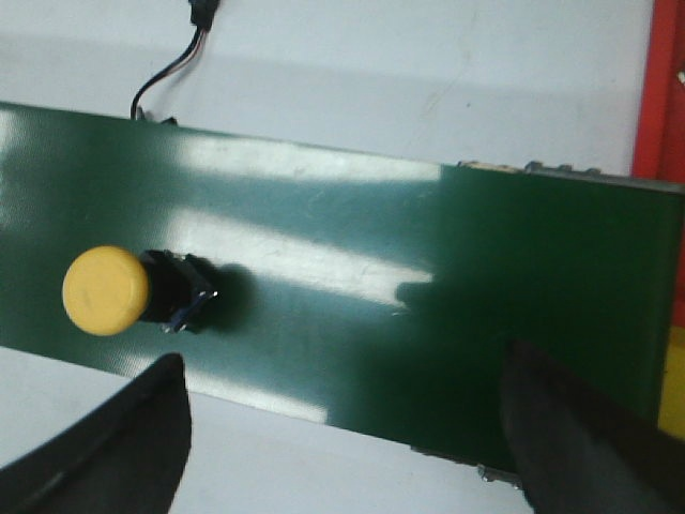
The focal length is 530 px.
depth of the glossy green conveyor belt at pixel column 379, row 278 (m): 0.273
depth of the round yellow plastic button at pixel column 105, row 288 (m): 0.211
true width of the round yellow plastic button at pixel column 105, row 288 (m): 0.035
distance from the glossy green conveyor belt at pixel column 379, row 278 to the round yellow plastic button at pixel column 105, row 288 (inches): 5.1
